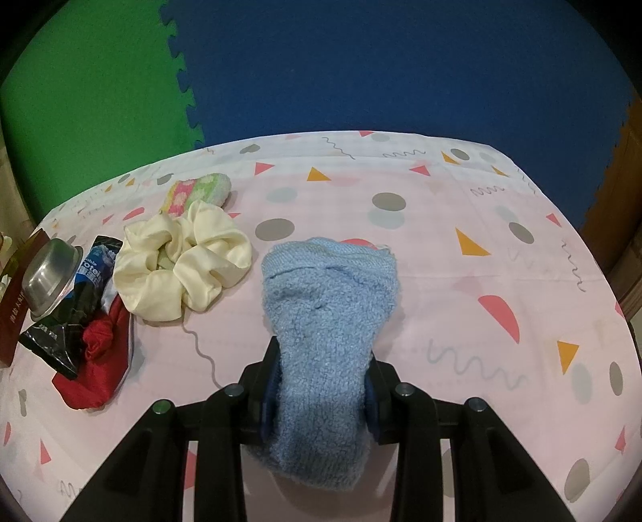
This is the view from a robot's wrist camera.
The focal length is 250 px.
(1) Find the cream scrunchie and give the pixel. Not visible? Then just say 'NOT_FOUND'.
Solution: (181, 261)
(2) From where this photo was taken, how far away is the fuzzy light-blue sock? Reply in plain English. Not visible? Then just say 'NOT_FOUND'.
Solution: Roughly 9.5 cm.
(3) Point to a pink patterned tablecloth, then give the depth in centimetres. Not visible? Then just say 'NOT_FOUND'.
Solution: (462, 209), 20.1 cm
(4) Give a pixel on the green-pink floral sock, and its distance along the optical axis in centimetres. Not visible? Then just say 'NOT_FOUND'.
Solution: (201, 191), 19.8 cm
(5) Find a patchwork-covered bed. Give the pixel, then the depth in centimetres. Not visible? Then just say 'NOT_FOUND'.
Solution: NOT_FOUND
